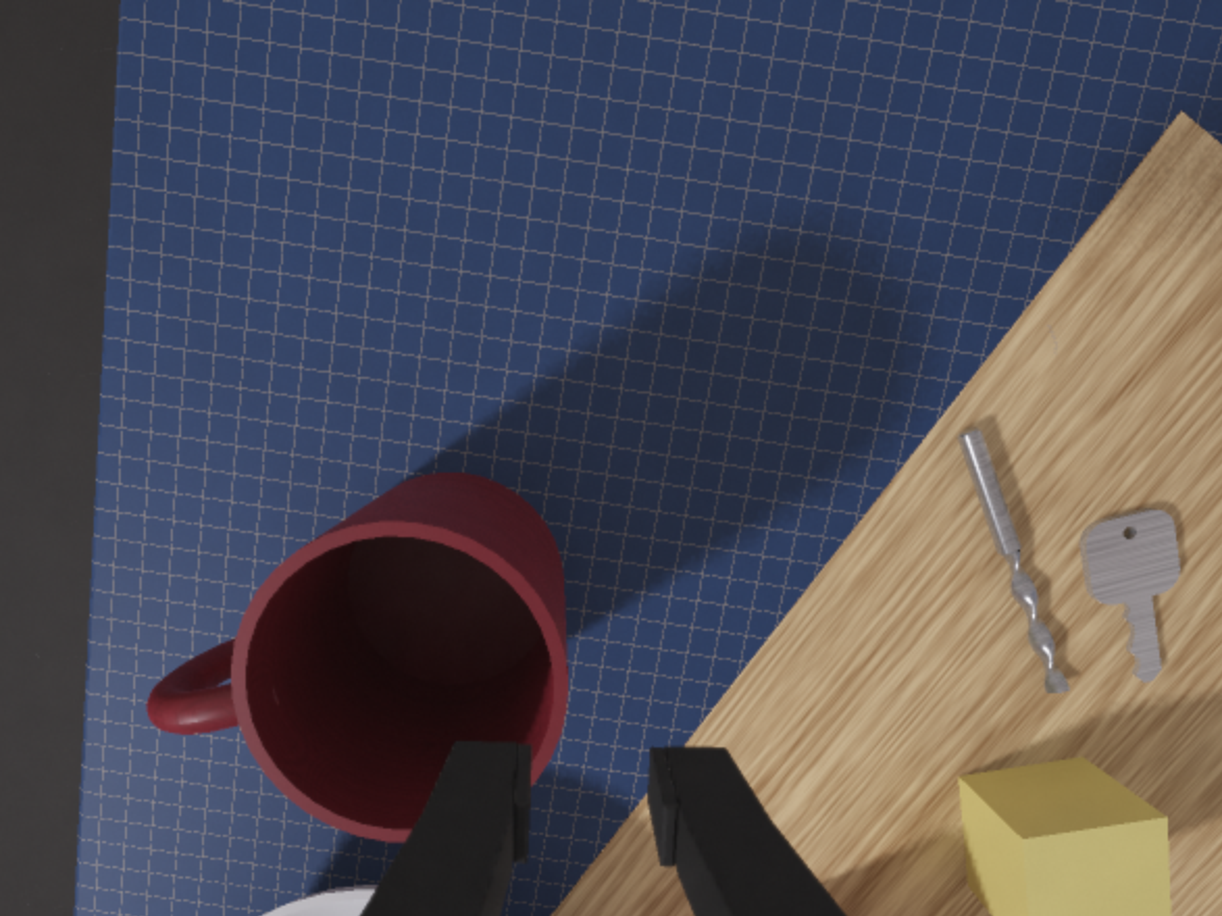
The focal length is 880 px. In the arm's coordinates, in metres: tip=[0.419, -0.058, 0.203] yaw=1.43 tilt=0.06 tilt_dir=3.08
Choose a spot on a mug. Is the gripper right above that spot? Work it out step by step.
Mug: pixel (390, 654)
Spot straight below the gripper: (572, 573)
Error right in the image ≈ -0.057 m
Error up in the image ≈ -0.026 m
Image right, in the arm's axes = (cos(yaw), sin(yaw)) = (cos(1.43), sin(1.43)) = (0.140, 0.990)
Image up, in the arm's axes = (-sin(yaw), cos(yaw)) = (-0.990, 0.140)
Move = error right × image right + error up × image up = -0.057 × (0.140, 0.990) + (-0.026) × (-0.990, 0.140) = (0.018, -0.060) m
Goal = tip + move = (0.419, -0.058) + (0.018, -0.060) = (0.437, -0.118) m
Distance to move = √(0.018² + (-0.060)²) = 0.063 m
Lined up (within 0.02 m)? 0.063 ≥ 0.02, so no
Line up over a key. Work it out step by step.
Key: pixel (1133, 575)
Spot straight below the gripper: (572, 573)
Error right in the image ≈ 0.173 m
Error up in the image ≈ 0.005 m
Image right, in the arm's axes = (cos(yaw), sin(yaw)) = (cos(1.43), sin(1.43)) = (0.140, 0.990)
Image up, in the arm's axes = (-sin(yaw), cos(yaw)) = (-0.990, 0.140)
Move = error right × image right + error up × image up = 0.173 × (0.140, 0.990) + 0.005 × (-0.990, 0.140) = (0.019, 0.172) m
Goal = tip + move = (0.419, -0.058) + (0.019, 0.172) = (0.438, 0.114) m
Distance to move = √(0.019² + 0.172²) = 0.173 m
Lined up before moving (within 0.02 m)? 0.173 ≥ 0.02, so no
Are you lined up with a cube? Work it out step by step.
Cube: pixel (1066, 860)
Spot straight below the gripper: (572, 573)
Error right in the image ≈ 0.142 m
Error up in the image ≈ -0.070 m
Image right, in the arm's axes = (cos(yaw), sin(yaw)) = (cos(1.43), sin(1.43)) = (0.140, 0.990)
Image up, in the arm's axes = (-sin(yaw), cos(yaw)) = (-0.990, 0.140)
Move = error right × image right + error up × image up = 0.142 × (0.140, 0.990) + (-0.070) × (-0.990, 0.140) = (0.089, 0.131) m
Goal = tip + move = (0.419, -0.058) + (0.089, 0.131) = (0.508, 0.073) m
Distance to move = √(0.089² + 0.131²) = 0.158 m
Lined up (within 0.02 m)? 0.158 ≥ 0.02, so no
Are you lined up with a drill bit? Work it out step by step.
Drill bit: pixel (1010, 550)
Spot straight below the gripper: (572, 573)
Error right in the image ≈ 0.133 m
Error up in the image ≈ 0.013 m
Image right, in the arm's axes = (cos(yaw), sin(yaw)) = (cos(1.43), sin(1.43)) = (0.140, 0.990)
Image up, in the arm's axes = (-sin(yaw), cos(yaw)) = (-0.990, 0.140)
Move = error right × image right + error up × image up = 0.133 × (0.140, 0.990) + 0.013 × (-0.990, 0.140) = (0.006, 0.133) m
Goal = tip + move = (0.419, -0.058) + (0.006, 0.133) = (0.425, 0.075) m
Distance to move = √(0.006² + 0.133²) = 0.133 m
Lined up (within 0.02 m)? 0.133 ≥ 0.02, so no
